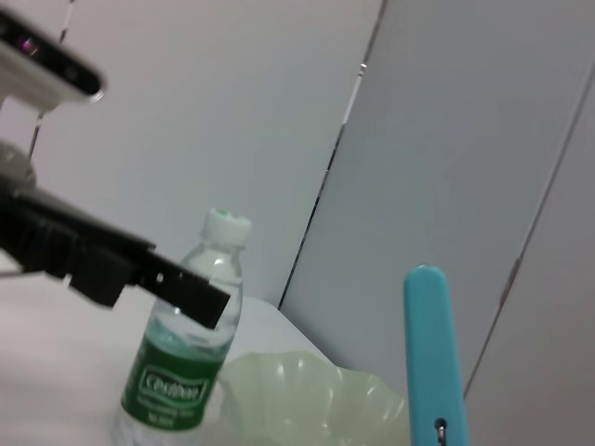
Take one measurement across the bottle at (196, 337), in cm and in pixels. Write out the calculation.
Physical size ≈ 5.7 cm
Edges: (149, 321), (229, 348)
Size in the image = √((229 - 149)² + (348 - 321)²) = 84 px
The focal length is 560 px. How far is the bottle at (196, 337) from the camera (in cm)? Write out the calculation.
Depth = focal length · physical size / size in the image = 560 · 5.7 / 84 = 38.0 cm
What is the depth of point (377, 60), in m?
0.831
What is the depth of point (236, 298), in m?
0.387
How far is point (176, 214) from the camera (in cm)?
81.1
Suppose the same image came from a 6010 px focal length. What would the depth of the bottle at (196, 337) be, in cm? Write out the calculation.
Depth = focal length · physical size / size in the image = 6010 · 5.7 / 84 = 407.8 cm
